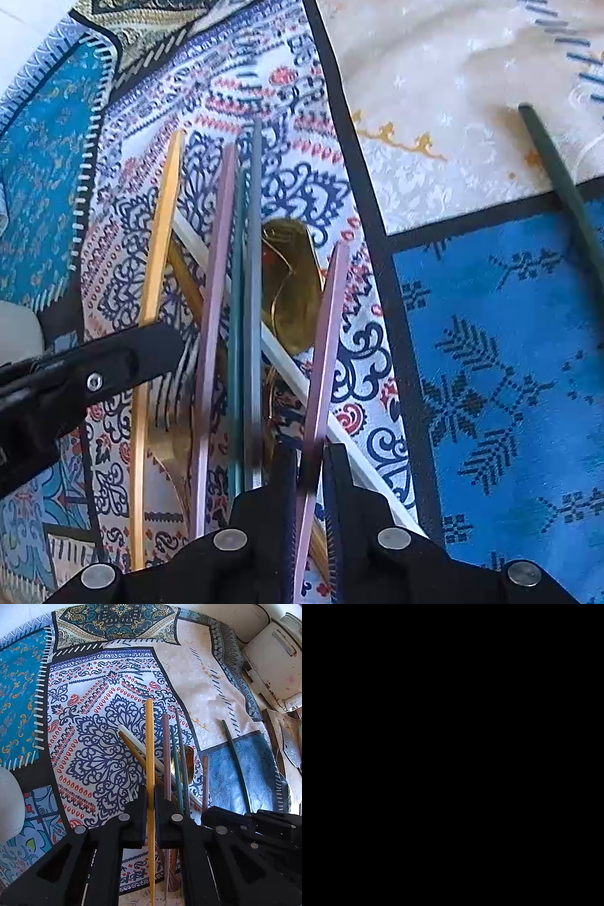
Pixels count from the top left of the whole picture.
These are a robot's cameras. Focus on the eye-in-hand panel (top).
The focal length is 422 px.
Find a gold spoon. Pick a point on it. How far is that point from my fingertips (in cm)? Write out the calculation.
Where the fingertips would meet: pixel (305, 470), depth ≈ 12.9 cm
Gold spoon: pixel (293, 285), depth ≈ 14.7 cm
Ahead = object depth - fingertip depth = 14.7 - 12.9 = 1.8 cm
Right of the fingertips ≈ -0.4 cm
Down from the fingertips ≈ -6.1 cm
Straight-line distance = sqrt(ahead^2 + right^2 + down^2) = sqrt(1.8^2 + (-0.4)^2 + (-6.1)^2) = 6.4 cm
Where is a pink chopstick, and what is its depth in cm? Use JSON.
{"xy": [325, 353], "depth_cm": 12.7}
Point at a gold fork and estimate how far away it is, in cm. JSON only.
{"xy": [172, 395], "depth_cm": 17.6}
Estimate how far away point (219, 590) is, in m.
0.067
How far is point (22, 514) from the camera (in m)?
0.240
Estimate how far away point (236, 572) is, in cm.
7.1
